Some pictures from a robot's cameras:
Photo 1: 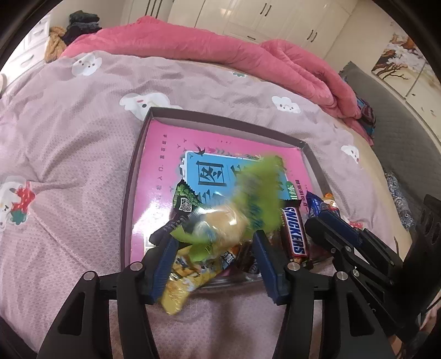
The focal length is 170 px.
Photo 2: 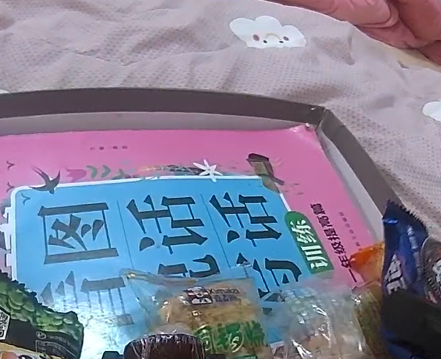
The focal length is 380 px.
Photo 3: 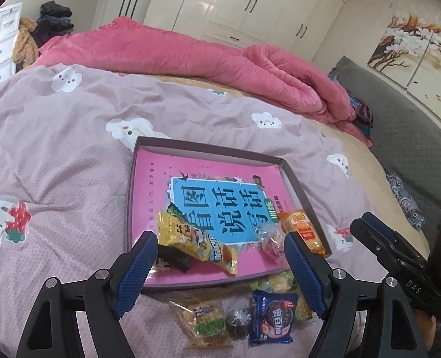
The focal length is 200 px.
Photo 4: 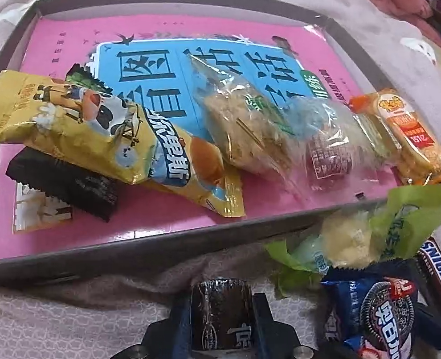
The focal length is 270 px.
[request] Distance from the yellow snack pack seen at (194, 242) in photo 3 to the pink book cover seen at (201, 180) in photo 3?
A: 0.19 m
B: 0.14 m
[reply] B
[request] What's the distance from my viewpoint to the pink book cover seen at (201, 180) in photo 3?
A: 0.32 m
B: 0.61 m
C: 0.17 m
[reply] A
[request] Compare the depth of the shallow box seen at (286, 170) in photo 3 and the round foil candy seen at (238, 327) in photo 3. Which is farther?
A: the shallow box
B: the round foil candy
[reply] A
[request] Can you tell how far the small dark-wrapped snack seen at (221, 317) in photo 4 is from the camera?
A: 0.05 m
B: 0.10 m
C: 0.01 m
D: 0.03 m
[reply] B
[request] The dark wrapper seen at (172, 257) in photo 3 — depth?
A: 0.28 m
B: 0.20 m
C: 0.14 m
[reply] B
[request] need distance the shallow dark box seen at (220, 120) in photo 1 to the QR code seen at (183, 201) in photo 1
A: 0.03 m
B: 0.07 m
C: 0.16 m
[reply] C
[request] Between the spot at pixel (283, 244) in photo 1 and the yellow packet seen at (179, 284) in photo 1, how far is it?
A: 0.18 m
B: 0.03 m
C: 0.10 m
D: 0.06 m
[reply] C
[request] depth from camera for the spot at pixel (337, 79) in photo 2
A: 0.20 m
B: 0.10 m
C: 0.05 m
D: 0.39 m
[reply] D
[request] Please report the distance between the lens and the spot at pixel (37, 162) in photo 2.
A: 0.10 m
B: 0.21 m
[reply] B
